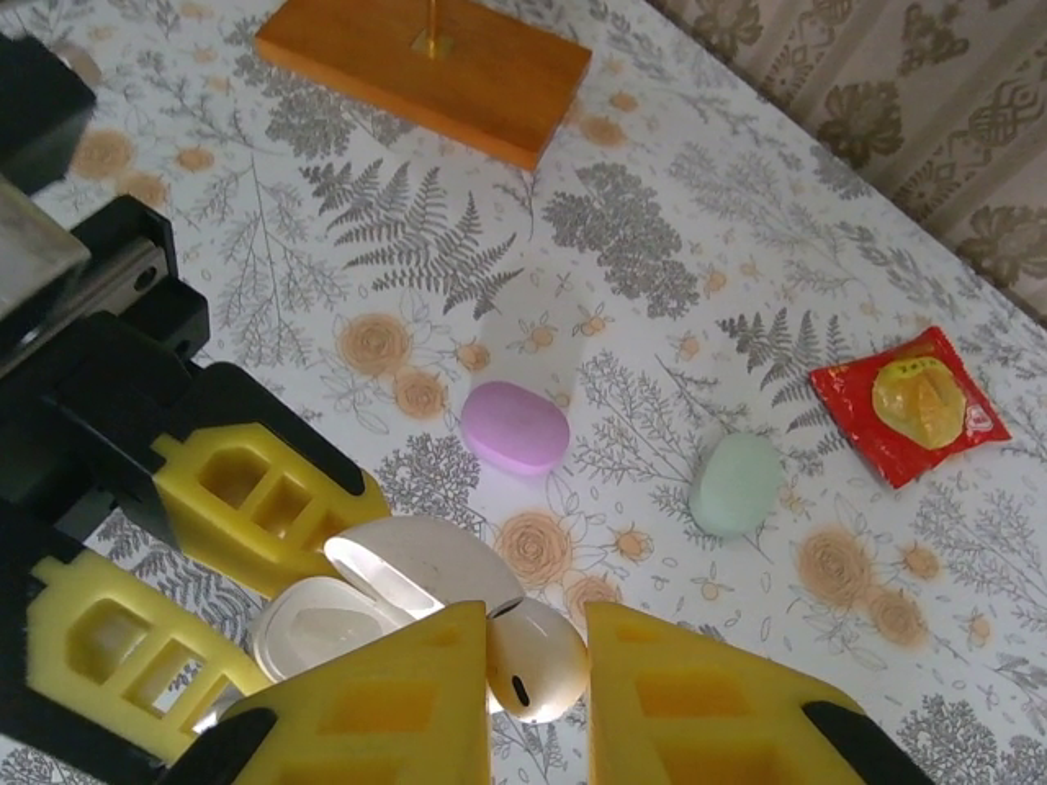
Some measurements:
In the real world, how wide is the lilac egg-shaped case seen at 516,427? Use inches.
Probably around 2.3in.
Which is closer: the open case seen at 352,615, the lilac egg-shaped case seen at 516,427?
It's the open case.
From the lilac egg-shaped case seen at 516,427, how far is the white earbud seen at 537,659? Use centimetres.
About 25.2cm apart.
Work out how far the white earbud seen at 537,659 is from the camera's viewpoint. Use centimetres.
8.4cm or so.
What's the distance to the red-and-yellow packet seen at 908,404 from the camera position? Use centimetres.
It's roughly 39.3cm from the lens.
